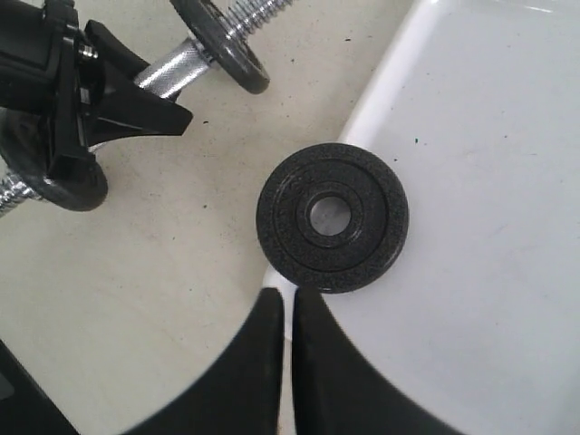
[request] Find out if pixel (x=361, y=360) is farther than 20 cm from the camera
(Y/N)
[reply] N
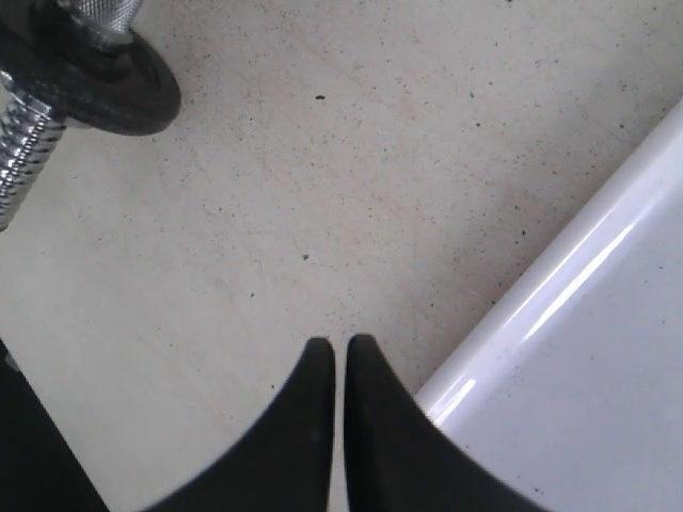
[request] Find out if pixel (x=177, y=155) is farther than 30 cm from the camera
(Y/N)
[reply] N
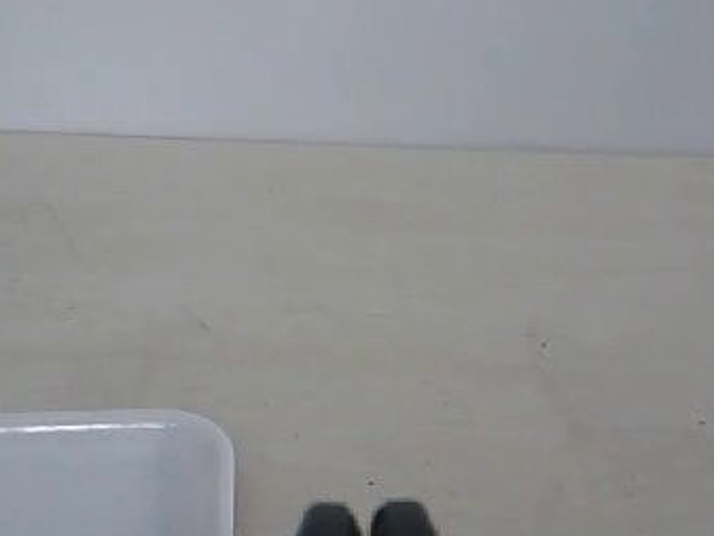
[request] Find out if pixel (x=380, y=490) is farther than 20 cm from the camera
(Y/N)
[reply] Y
